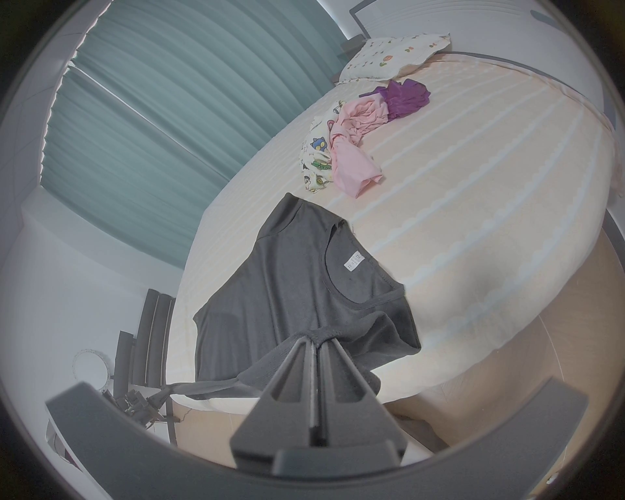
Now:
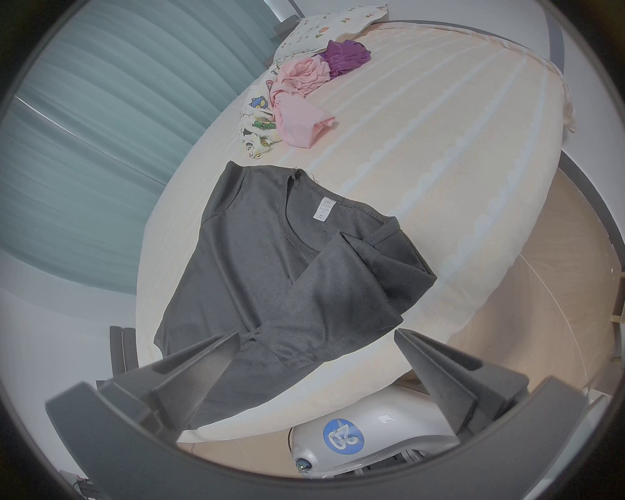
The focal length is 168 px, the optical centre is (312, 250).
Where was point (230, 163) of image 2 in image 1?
[288, 194]
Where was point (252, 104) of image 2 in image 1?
[313, 144]
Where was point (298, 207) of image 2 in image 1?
[335, 252]
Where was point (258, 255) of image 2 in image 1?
[297, 281]
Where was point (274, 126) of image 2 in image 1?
[330, 168]
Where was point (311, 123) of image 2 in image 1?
[360, 178]
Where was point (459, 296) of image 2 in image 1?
[433, 361]
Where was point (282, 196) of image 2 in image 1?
[325, 239]
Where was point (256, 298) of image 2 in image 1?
[288, 313]
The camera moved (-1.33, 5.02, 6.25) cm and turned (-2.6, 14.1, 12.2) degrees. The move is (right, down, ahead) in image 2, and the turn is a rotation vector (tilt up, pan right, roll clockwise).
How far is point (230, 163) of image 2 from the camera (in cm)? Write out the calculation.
In image 1: (288, 194)
Lens distortion: too large to triangulate
Estimated depth ≈ 30.7 cm
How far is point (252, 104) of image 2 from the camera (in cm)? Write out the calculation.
In image 1: (313, 144)
Lens distortion: too large to triangulate
Estimated depth ≈ 27.6 cm
